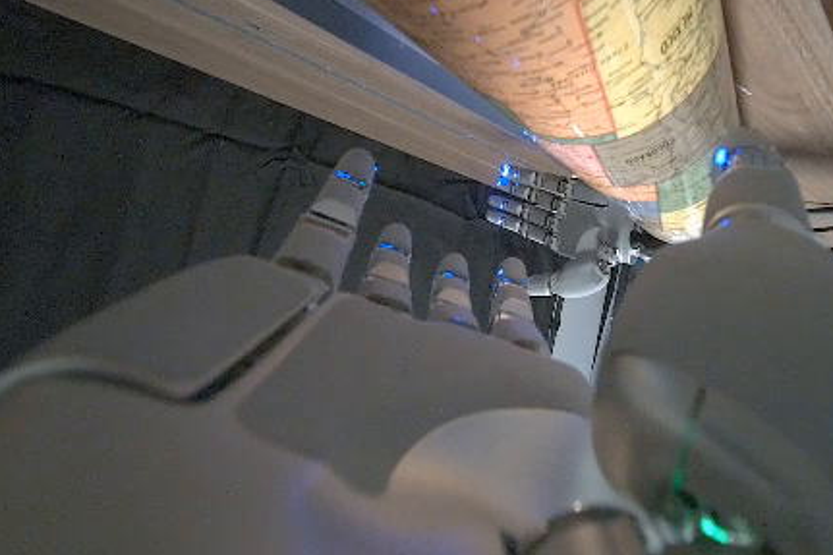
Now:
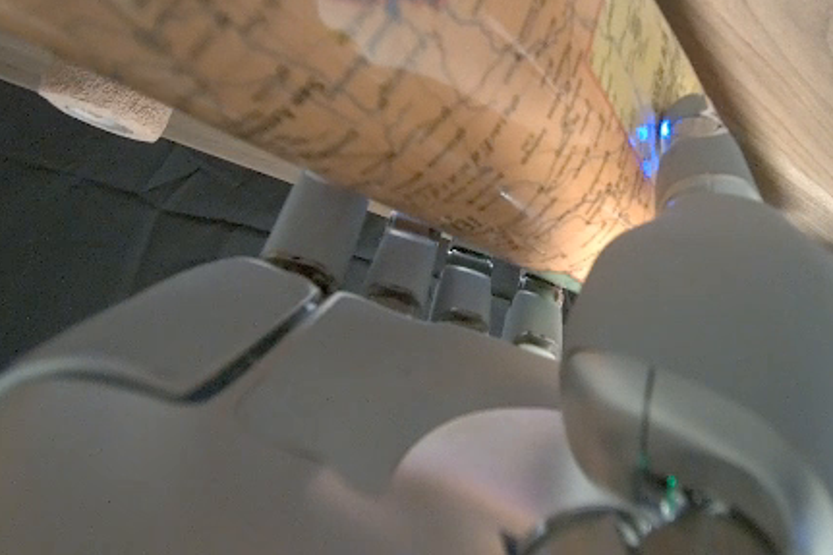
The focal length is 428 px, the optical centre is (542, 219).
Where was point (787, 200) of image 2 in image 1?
hidden
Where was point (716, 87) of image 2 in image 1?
out of view
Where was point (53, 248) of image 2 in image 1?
out of view
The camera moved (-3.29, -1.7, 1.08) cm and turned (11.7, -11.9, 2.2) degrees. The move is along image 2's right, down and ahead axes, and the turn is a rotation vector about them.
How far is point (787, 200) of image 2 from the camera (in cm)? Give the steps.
Same point in image 1: hidden, so can't triangulate
Estimated depth ≈ 33.8 cm
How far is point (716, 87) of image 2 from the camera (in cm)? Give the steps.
Same point in image 1: out of view, so can't triangulate
Estimated depth ≈ 23.4 cm
